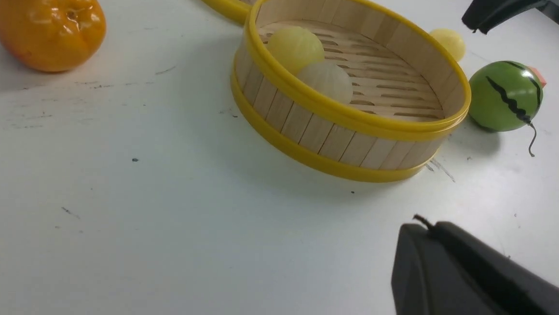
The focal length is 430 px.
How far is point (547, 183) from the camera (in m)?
0.455
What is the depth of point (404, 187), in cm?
38.7
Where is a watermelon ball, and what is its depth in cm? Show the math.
Location: (504, 83)
Endpoints: (505, 131), (506, 61)
Size in pixels = √((506 - 505)² + (131 - 61)²) = 70 px
True size ≈ 7.4 cm
Depth = focal length · true size / size in pixels = 430 · 7.4 / 70 = 45.5 cm
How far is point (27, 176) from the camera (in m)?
0.288
